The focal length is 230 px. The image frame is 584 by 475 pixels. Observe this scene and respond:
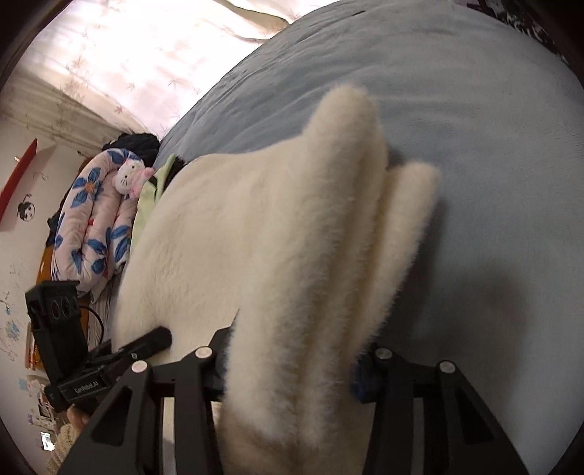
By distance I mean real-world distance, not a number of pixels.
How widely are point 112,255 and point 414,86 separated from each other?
105.6 cm

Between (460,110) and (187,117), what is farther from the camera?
(187,117)

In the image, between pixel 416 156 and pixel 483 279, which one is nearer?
pixel 483 279

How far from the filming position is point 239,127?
397 mm

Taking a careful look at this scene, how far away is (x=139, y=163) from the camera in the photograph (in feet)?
2.576

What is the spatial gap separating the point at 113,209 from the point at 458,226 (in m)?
1.105

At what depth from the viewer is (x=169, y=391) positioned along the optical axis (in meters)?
0.062

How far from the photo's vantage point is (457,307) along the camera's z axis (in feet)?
0.360

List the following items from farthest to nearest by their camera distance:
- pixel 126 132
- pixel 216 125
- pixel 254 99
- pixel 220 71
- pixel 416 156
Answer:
1. pixel 126 132
2. pixel 220 71
3. pixel 216 125
4. pixel 254 99
5. pixel 416 156

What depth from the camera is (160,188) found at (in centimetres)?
42.3

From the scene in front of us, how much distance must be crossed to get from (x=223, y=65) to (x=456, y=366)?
126.5 cm

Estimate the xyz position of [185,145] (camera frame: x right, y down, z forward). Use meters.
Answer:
(-0.347, -0.343, 0.605)

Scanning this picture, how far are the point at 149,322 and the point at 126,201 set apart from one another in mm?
941

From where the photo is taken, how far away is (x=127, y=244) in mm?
750

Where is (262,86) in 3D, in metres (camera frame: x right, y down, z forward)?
(-0.067, -0.375, 0.403)

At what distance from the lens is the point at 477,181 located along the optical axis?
119 mm

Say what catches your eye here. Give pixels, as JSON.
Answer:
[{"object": "bed", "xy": [493, 183]}]

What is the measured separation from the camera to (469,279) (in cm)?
11.0
